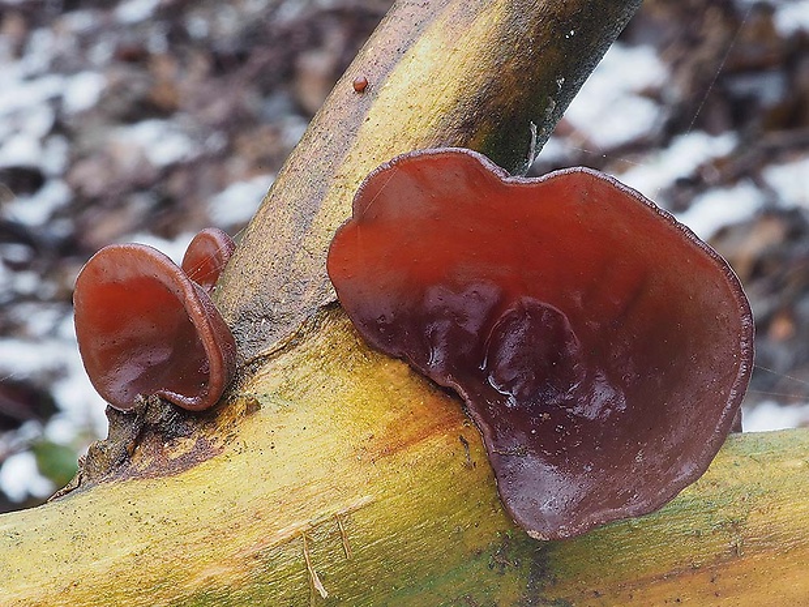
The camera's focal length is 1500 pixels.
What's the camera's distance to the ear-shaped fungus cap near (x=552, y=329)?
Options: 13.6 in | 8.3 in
8.3 in

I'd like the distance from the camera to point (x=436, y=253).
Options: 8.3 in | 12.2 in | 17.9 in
8.3 in

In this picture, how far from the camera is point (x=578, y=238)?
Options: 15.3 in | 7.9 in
7.9 in

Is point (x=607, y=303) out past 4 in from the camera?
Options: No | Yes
Yes

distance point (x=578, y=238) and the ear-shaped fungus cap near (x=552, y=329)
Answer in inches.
0.7 in

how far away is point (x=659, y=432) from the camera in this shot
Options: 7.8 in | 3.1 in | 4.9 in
7.8 in

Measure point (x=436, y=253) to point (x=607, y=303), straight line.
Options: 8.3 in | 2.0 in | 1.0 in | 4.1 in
1.0 in

